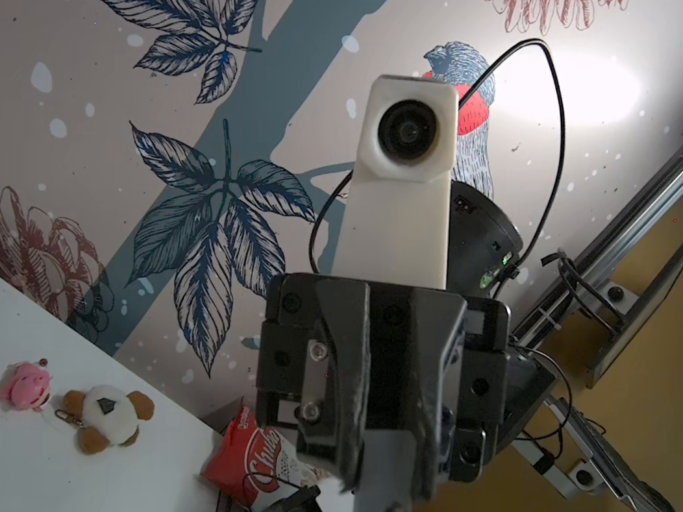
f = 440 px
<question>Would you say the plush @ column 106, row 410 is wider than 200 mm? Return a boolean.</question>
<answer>False</answer>
